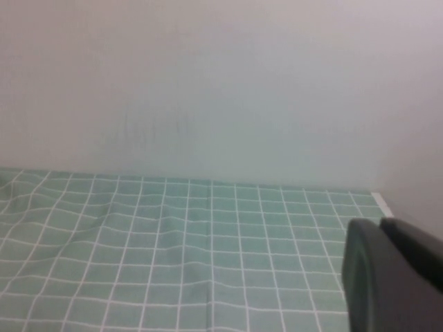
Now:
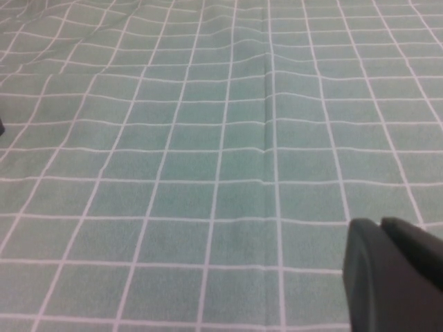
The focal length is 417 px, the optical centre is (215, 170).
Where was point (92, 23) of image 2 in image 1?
[68, 229]
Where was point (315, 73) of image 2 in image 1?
[244, 302]
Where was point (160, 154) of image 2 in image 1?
out of view
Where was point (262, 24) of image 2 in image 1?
[206, 240]
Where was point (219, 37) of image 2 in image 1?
[172, 254]
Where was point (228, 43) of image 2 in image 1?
[179, 262]
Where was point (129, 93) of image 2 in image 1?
[98, 318]
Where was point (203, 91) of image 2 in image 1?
[159, 318]
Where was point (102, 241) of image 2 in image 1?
out of view
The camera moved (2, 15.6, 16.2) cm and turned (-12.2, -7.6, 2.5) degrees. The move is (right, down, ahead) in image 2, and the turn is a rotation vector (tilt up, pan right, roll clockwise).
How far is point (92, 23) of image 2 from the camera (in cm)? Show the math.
Same point in image 1: (68, 229)
Lens distortion: small
Without the rotation = (68, 229) rotated by (12.2, 7.6, -2.5) degrees = (130, 144)
Disparity in y = 144 - 23 = 121 px
Pixels from centre = 144 - 170 = -26 px
Depth = (focal length · move down - pixels from centre · move ahead) / disparity = (417 · 15.6 - (-26) · 16.2) / 121 = (6505.2 - (-421.2)) / 121 = 6926.4 / 121 = 57.2 cm
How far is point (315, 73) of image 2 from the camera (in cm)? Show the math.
Same point in image 1: (244, 302)
Lens distortion: small
Without the rotation = (244, 302) rotated by (12.2, 7.6, -2.5) degrees = (302, 208)
Disparity in y = 208 - 73 = 135 px
Pixels from centre = 208 - 170 = 38 px
Depth = (focal length · move down - pixels from centre · move ahead) / disparity = (417 · 15.6 - 38 · 16.2) / 135 = (6505.2 - 615.6) / 135 = 5889.6 / 135 = 43.6 cm
